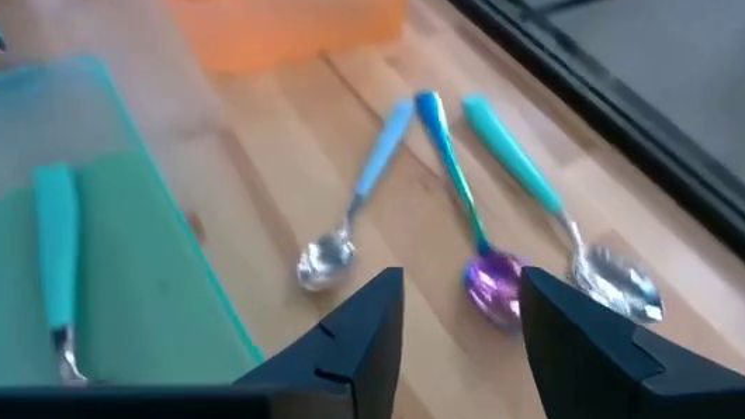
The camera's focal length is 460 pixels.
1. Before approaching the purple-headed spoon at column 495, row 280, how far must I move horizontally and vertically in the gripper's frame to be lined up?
24 mm to the right, 64 mm down.
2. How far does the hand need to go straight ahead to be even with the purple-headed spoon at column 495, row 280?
About 124 mm.
